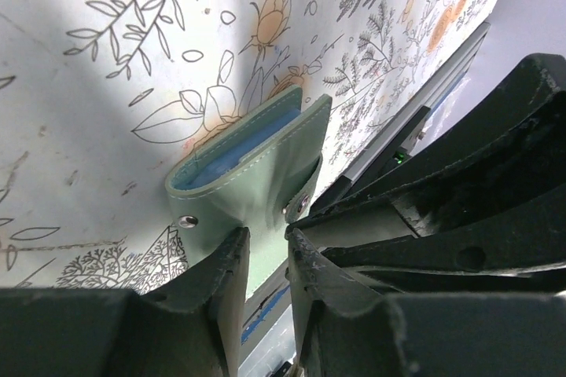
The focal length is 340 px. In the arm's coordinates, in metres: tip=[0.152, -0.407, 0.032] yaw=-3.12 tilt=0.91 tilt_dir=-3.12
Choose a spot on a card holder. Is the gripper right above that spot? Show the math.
Card holder: pixel (256, 195)
Where the gripper would land: (256, 228)
Gap right in the picture ≈ 0.000 m
Gap up in the picture ≈ 0.022 m
Picture right, in the arm's axes = (cos(yaw), sin(yaw)) = (cos(-3.12), sin(-3.12)) = (-1.000, -0.022)
Picture up, in the arm's axes = (-sin(yaw), cos(yaw)) = (0.022, -1.000)
Move = gap right * picture right + gap up * picture up = 0.000 * (-1.000, -0.022) + 0.022 * (0.022, -1.000) = (0.000, -0.022) m
New position = tip + move = (0.152, -0.407) + (0.000, -0.022) = (0.152, -0.429) m
Length of the move = sqrt(0.000^2 + (-0.022)^2) = 0.022 m
Lined up (within 0.02 m)? 0.022 >= 0.02, so no
